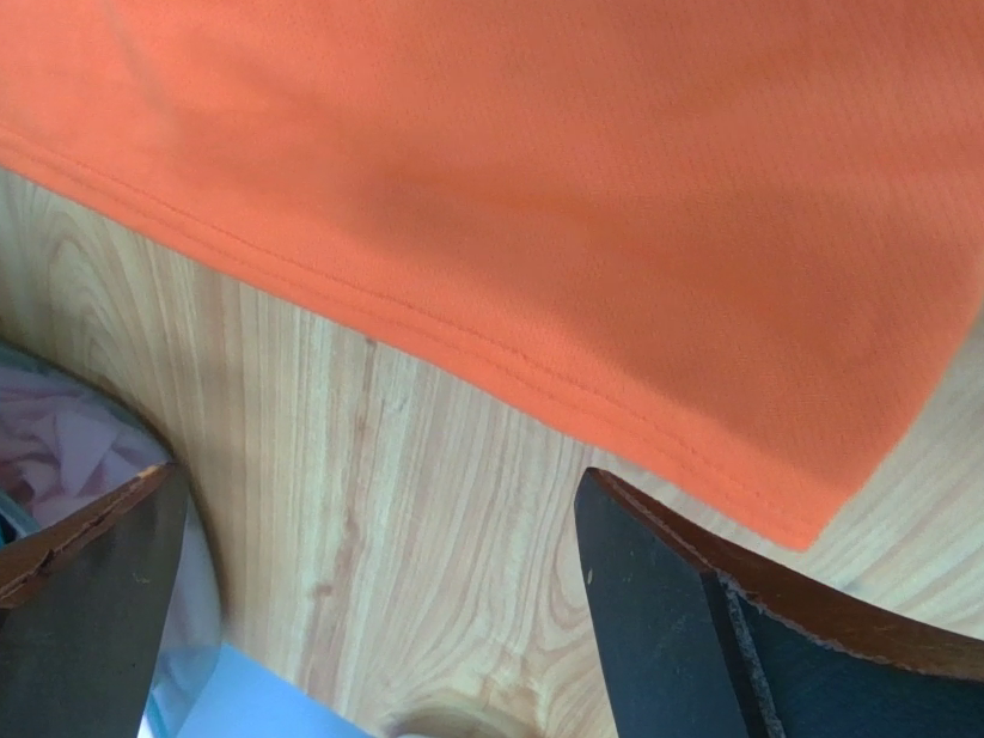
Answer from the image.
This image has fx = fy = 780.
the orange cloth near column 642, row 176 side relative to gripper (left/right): right
